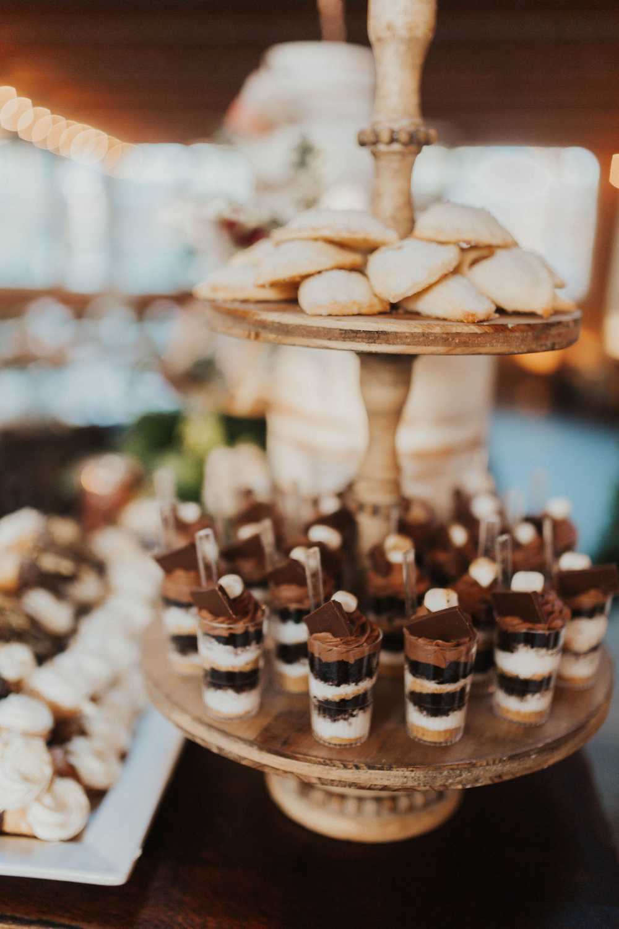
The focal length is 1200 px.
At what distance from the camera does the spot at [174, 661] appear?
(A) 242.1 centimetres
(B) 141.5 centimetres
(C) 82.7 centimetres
(C) 82.7 centimetres
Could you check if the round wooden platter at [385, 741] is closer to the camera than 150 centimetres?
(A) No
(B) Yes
(B) Yes
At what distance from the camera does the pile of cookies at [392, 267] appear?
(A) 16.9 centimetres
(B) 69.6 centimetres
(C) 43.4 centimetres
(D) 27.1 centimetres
(B) 69.6 centimetres
